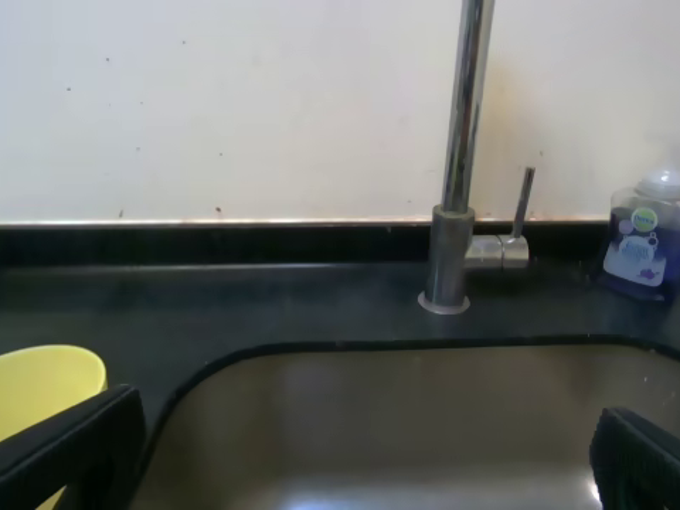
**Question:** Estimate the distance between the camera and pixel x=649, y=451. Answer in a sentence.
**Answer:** The camera is separated from pixel x=649, y=451 by 2.9 inches.

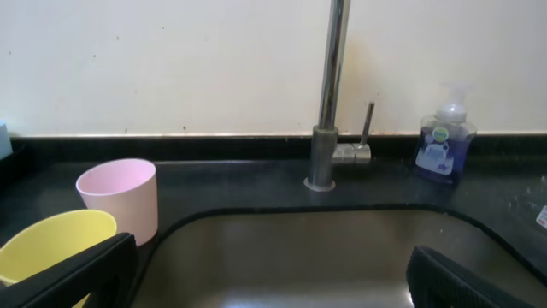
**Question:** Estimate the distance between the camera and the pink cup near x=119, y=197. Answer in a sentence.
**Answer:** The camera is separated from the pink cup near x=119, y=197 by 10.3 inches.

